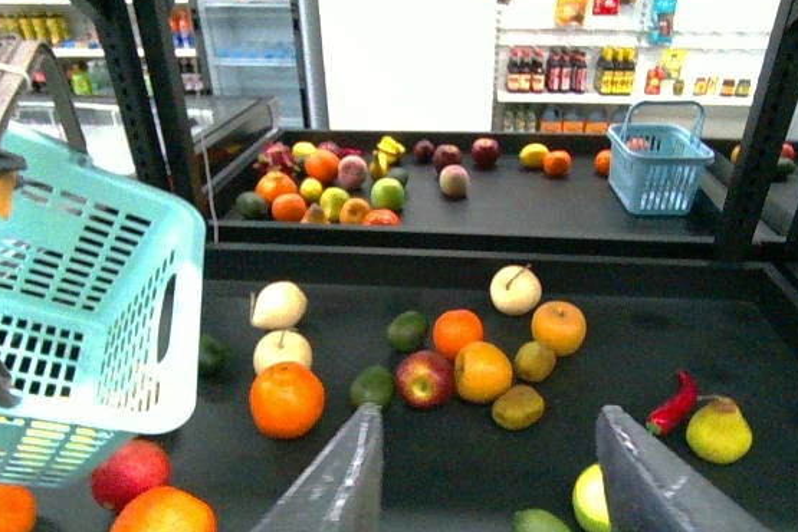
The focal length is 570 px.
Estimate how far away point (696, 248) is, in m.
1.057
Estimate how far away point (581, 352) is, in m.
0.893
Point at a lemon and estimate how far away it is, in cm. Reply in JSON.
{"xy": [534, 153], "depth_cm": 153.2}
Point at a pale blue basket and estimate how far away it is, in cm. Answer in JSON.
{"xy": [97, 255], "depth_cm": 62.5}
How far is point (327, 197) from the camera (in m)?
1.301
